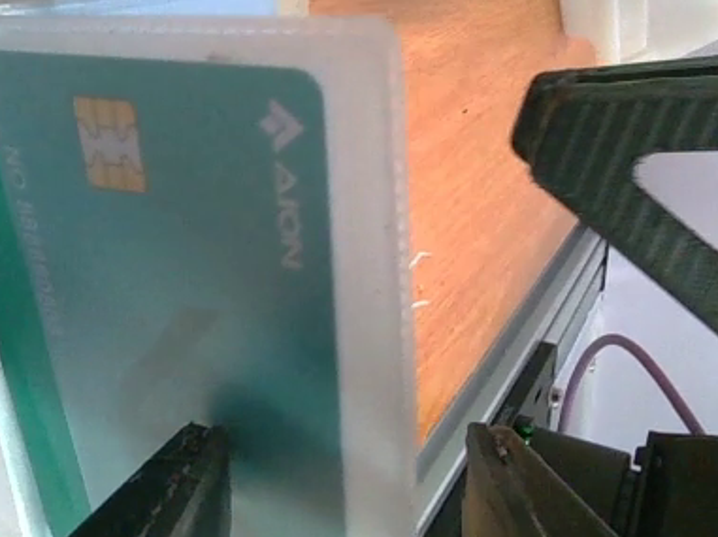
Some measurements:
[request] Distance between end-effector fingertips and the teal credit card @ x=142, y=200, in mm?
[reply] 43
